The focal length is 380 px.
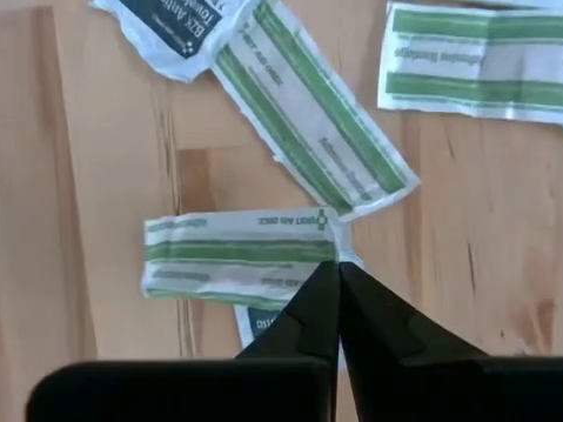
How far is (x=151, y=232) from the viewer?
150 mm

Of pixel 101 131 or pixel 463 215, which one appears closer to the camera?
pixel 463 215

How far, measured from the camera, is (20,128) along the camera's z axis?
156mm

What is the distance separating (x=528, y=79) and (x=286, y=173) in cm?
8.4

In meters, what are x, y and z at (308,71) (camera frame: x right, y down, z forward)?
(0.009, -0.048, 0.129)

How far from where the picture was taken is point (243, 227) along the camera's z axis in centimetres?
14.1

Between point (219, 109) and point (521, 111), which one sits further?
point (219, 109)

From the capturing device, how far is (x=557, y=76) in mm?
112

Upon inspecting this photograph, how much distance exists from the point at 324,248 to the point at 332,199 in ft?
0.058

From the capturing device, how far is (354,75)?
0.127m

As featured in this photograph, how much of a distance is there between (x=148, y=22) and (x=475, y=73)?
11.3 cm

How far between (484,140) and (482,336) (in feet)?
0.224

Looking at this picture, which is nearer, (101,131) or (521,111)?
(521,111)

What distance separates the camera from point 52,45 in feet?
0.487

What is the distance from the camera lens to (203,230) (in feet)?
0.475

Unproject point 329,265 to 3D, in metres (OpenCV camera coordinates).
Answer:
(0.013, 0.015, 0.102)

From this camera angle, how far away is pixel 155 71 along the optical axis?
0.457ft

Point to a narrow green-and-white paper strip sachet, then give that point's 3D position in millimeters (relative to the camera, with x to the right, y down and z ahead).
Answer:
(235, 254), at (-17, 16, 143)
